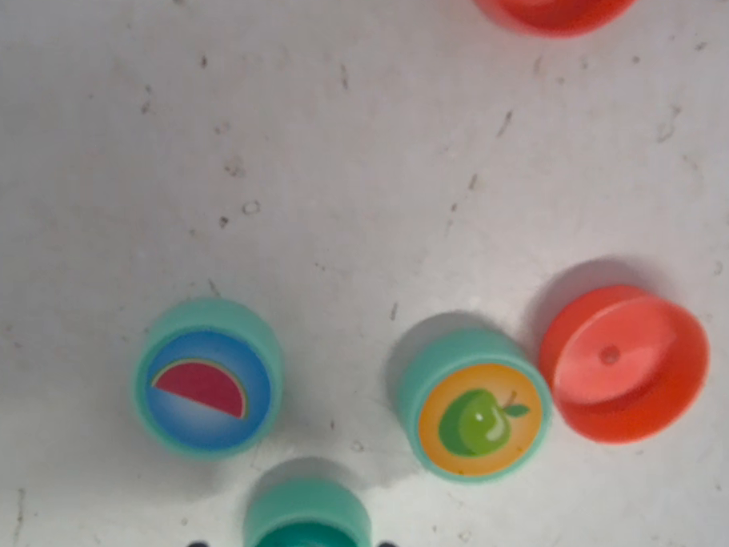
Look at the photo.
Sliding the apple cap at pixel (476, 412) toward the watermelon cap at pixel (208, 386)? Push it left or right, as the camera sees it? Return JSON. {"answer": "left"}
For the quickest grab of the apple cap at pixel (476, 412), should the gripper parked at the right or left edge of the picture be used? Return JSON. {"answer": "right"}
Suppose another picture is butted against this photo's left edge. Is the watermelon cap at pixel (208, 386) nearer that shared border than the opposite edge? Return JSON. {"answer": "yes"}
